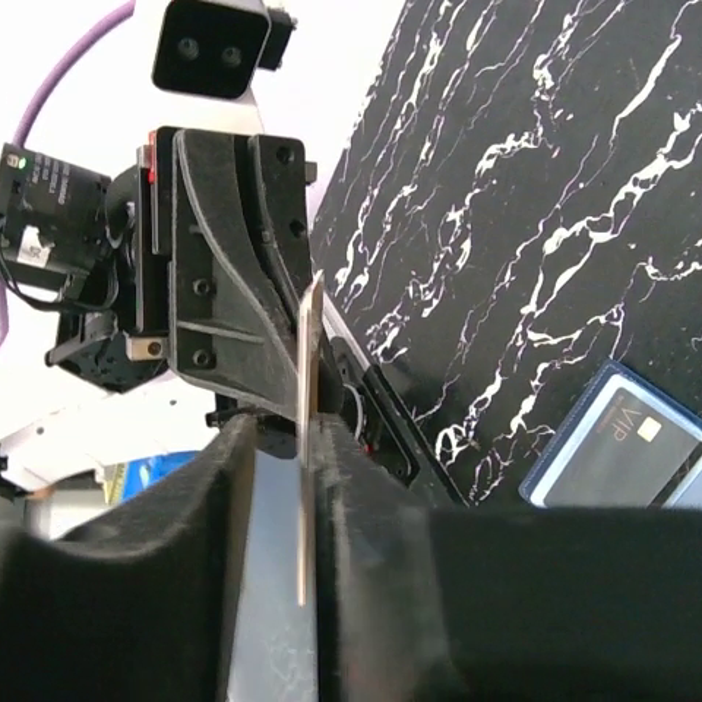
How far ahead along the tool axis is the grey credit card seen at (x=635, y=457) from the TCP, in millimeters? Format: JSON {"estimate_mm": 65}
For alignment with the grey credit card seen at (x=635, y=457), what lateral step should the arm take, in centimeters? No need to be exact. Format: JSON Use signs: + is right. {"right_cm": 18}
